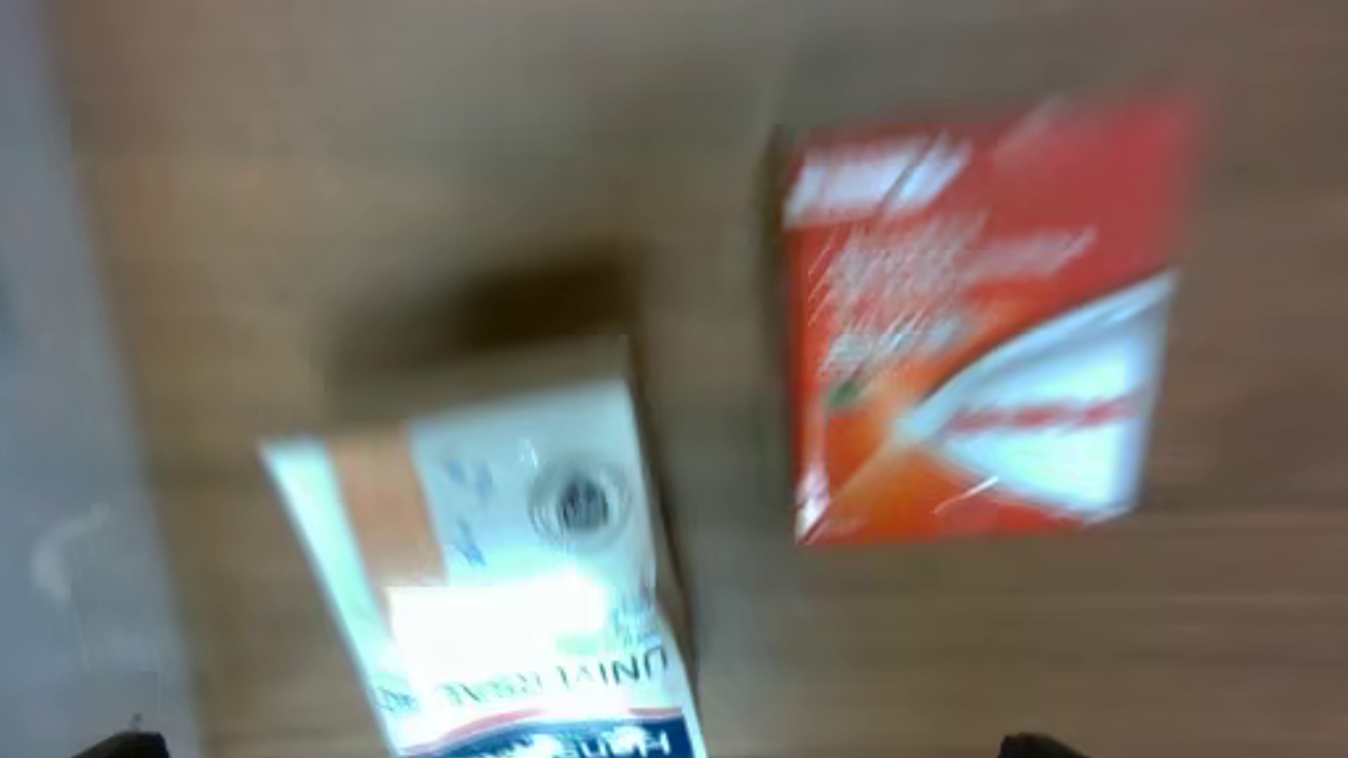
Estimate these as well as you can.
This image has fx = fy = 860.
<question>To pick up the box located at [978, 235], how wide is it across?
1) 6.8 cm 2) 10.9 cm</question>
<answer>1</answer>
